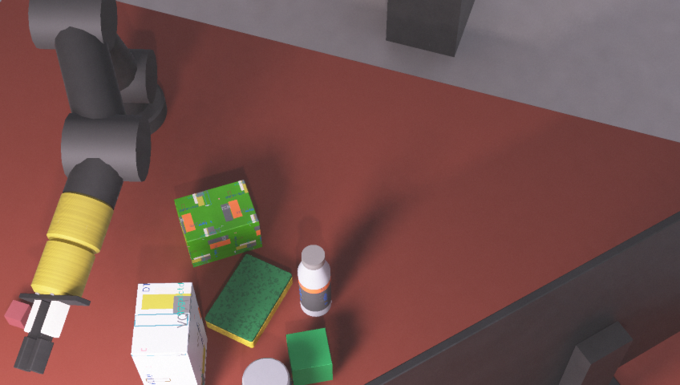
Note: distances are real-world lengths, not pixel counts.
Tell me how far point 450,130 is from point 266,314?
42.3 centimetres

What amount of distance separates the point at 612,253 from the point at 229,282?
2.047 ft

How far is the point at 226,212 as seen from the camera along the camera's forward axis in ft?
4.539

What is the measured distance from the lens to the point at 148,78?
1.472 m

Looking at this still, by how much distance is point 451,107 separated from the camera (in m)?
1.572

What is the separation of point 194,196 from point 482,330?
64.0cm

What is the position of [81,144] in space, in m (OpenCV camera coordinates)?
(-0.300, -0.055, 1.164)

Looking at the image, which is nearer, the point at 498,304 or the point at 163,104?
the point at 498,304

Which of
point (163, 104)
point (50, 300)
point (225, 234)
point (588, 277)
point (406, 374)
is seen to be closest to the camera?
point (406, 374)

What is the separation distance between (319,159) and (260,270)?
0.222 m

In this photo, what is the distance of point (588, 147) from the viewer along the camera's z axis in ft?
5.011

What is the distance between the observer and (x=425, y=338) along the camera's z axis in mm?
1353

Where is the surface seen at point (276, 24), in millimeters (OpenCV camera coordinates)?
(-170, -447, 2674)

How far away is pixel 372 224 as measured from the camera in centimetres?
145.4

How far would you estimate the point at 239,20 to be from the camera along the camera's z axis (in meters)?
2.683

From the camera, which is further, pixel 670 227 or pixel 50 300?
pixel 50 300

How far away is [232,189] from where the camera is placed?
140.4cm

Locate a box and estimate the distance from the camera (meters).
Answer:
(169, 335), 1.182 meters
